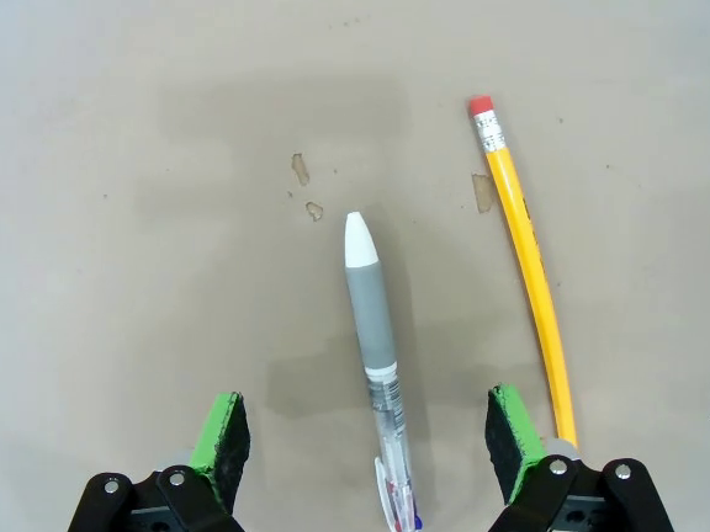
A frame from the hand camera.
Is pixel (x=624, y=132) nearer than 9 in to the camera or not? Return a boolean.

true

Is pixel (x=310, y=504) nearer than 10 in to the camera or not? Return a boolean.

true

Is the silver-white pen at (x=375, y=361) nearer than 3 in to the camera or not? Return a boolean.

false

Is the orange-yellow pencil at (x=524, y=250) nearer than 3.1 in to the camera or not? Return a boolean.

false

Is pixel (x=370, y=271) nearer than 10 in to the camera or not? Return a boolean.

true

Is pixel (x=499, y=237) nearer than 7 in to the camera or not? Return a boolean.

true

